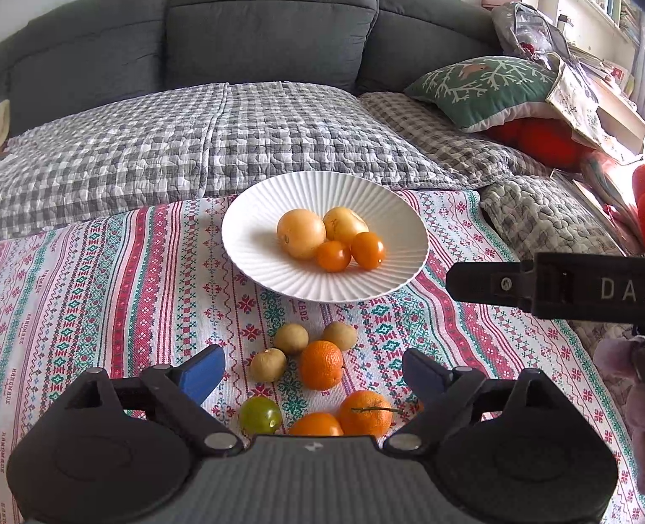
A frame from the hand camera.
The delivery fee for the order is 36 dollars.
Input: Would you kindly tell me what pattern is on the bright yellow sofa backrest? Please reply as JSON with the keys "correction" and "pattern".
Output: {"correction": "The sofa backrest is dark grey, not bright yellow.", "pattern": "plain"}
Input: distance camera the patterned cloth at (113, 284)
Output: Approx. 26.4 centimeters.
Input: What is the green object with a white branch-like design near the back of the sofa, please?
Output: It is a cushion.
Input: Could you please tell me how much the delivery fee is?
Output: 36 dollars
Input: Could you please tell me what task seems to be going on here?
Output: Sorting fruit onto a plate
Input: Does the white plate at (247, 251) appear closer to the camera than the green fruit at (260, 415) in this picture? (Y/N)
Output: N.
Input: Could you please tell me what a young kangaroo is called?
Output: A young kangaroo is called a joey.
